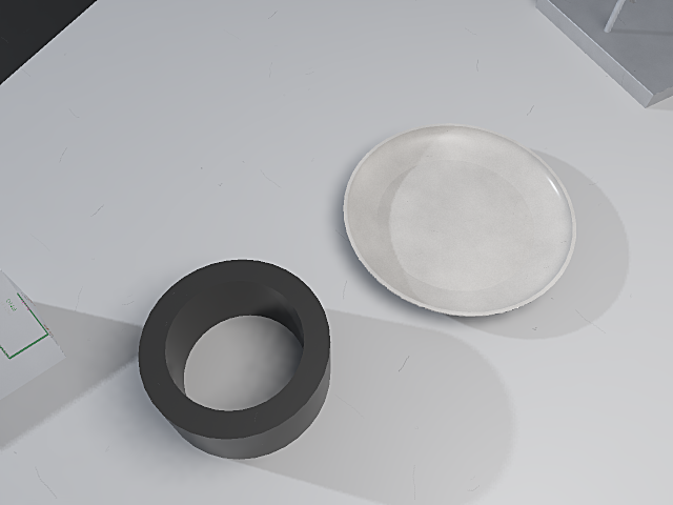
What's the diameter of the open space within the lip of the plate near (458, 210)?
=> 15.4 centimeters
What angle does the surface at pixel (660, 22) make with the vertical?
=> 90°
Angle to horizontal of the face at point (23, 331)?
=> 43°
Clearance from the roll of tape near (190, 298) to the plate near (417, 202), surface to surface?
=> 4.6 centimeters
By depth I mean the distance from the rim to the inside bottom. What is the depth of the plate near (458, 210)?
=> 1.4 centimeters
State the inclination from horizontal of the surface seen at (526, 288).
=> 28°
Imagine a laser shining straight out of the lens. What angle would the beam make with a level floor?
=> 59°
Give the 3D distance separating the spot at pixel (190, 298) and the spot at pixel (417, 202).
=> 17.9 centimeters
